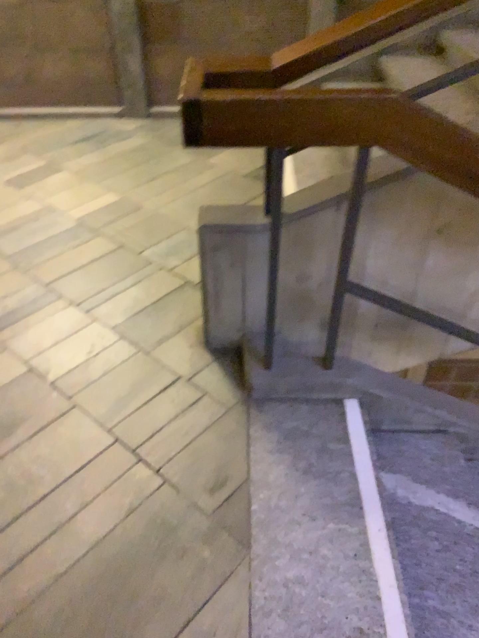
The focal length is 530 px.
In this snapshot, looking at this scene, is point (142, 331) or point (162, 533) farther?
point (142, 331)

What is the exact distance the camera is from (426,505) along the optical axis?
5.24ft

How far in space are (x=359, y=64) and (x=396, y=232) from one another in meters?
2.08

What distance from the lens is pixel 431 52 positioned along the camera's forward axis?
3.08 m

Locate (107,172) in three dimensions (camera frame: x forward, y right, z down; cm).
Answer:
(307, -75, -81)

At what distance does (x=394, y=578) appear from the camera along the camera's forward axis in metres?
1.41

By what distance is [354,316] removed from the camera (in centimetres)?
181

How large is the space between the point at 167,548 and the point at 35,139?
9.84ft

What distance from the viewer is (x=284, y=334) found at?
1838 mm

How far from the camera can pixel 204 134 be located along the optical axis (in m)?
1.19

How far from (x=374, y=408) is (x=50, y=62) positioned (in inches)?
122

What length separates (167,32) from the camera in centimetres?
335

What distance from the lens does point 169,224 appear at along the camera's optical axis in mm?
2594

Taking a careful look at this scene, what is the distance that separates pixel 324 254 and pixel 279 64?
562mm

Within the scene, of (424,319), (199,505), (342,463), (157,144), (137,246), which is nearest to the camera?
(199,505)

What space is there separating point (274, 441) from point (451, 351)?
2.49 ft

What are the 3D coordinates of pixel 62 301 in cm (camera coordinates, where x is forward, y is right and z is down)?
(213, -70, -4)

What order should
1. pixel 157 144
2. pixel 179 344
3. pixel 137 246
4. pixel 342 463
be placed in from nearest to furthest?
1. pixel 342 463
2. pixel 179 344
3. pixel 137 246
4. pixel 157 144

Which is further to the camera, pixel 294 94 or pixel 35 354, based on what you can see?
pixel 35 354

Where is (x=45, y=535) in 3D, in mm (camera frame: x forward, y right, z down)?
(1360, -493, 571)

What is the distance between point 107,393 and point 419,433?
105 centimetres

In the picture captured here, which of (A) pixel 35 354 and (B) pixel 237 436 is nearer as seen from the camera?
(B) pixel 237 436

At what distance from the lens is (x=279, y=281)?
67.2 inches
